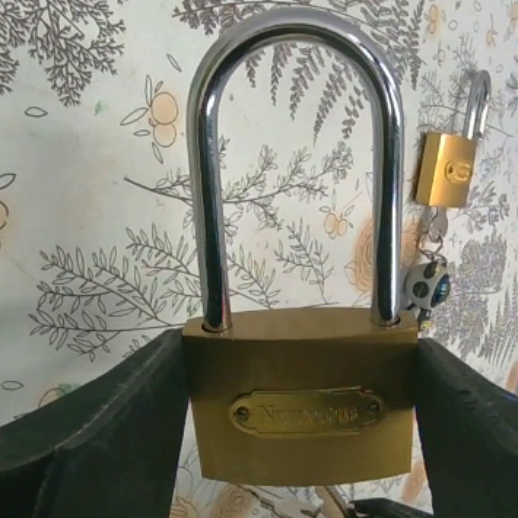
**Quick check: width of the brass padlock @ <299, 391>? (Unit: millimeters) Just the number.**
46

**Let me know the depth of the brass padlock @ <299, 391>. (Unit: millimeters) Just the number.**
138

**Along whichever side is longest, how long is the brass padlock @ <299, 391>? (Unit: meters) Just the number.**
0.113

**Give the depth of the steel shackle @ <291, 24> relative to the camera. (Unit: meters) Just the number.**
0.113

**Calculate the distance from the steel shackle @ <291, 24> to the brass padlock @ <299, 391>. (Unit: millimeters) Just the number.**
82

